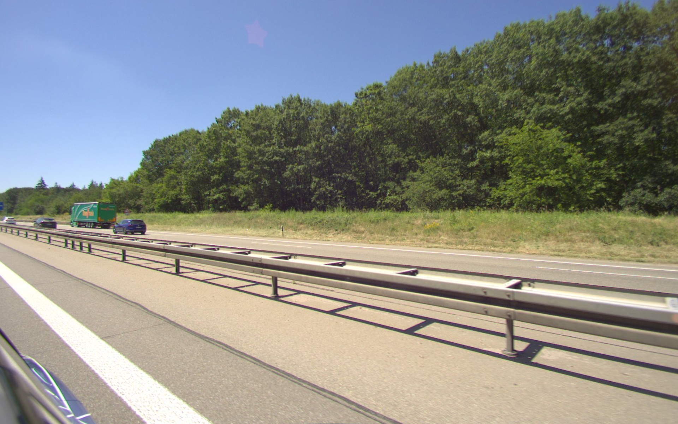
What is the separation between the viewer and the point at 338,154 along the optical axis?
49237 mm

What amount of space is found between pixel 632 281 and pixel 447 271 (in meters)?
4.95

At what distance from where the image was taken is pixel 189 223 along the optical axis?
174 ft

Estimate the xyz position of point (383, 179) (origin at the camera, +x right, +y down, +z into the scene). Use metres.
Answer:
(6.94, -4.25, 48.96)

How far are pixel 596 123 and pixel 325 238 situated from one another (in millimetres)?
28061

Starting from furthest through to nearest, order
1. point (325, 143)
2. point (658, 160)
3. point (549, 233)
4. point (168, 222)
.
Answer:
1. point (168, 222)
2. point (325, 143)
3. point (658, 160)
4. point (549, 233)

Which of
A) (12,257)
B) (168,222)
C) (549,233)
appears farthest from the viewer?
(168,222)

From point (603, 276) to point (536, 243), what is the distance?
38.6 ft

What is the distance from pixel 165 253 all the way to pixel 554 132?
2852 cm

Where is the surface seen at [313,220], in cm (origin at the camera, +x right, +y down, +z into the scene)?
(-213, 98, 3656)

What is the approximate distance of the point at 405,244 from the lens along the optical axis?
1046 inches

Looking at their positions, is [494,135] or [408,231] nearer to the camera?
[408,231]

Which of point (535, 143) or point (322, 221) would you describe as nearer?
point (535, 143)

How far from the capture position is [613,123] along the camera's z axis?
91.5 feet

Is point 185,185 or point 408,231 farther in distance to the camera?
point 185,185

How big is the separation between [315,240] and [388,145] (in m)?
20.5

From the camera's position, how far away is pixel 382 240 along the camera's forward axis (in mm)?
28707

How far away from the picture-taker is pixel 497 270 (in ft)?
39.0

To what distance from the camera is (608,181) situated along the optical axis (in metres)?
29.4

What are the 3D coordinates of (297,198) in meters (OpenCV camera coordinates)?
(-6.78, -2.27, 66.65)

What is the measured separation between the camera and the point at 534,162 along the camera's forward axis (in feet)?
96.2

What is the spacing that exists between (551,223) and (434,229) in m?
7.73

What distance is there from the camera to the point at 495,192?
1282 inches
